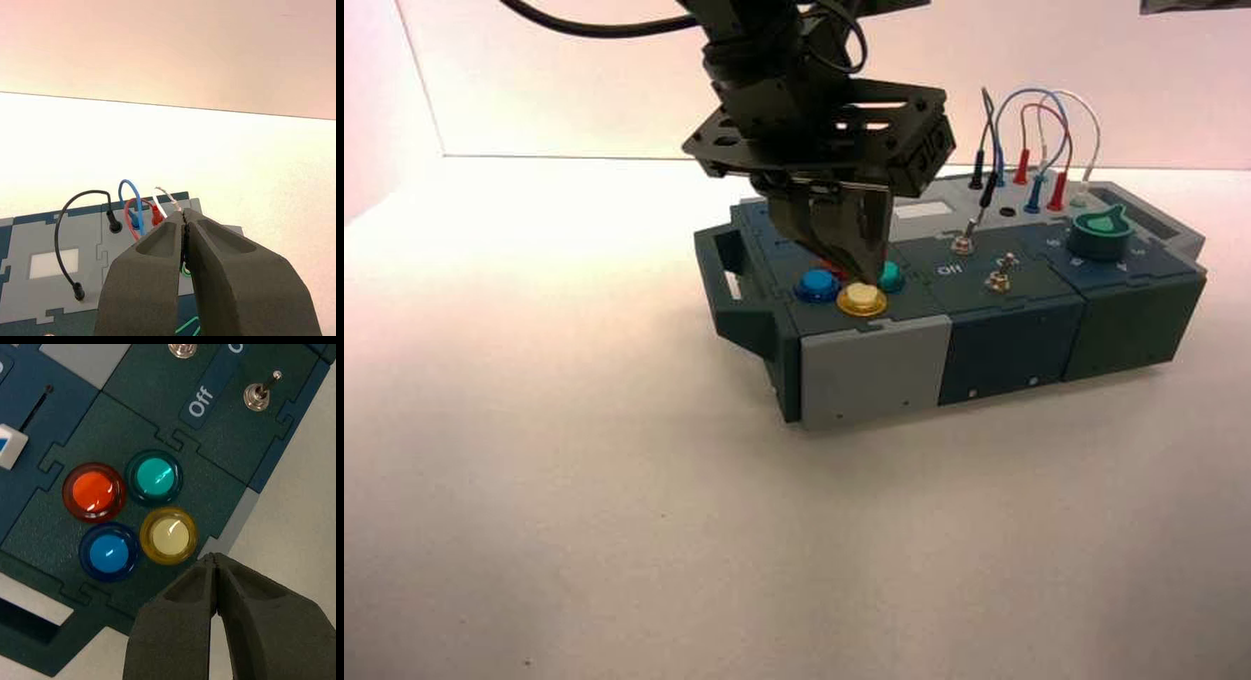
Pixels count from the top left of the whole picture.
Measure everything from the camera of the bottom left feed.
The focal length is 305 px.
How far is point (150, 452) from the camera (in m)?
0.167
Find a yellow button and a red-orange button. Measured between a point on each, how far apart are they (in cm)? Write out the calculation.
Yellow button: at (171, 536), depth ≈ 16.7 cm
Red-orange button: at (94, 492), depth ≈ 15.7 cm
Offset in the image plane ≈ 4.6 cm
Depth offset = 16.7 - 15.7 = 1.0 cm
Distance = √(offset in the image plane² + depth offset²) = √(4.6² + 1.0²) = 4.7 cm
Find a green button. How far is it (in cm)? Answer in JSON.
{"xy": [155, 477], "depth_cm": 16.3}
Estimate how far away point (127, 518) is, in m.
0.169
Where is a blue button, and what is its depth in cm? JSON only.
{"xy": [108, 552], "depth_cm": 15.9}
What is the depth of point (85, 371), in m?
0.163
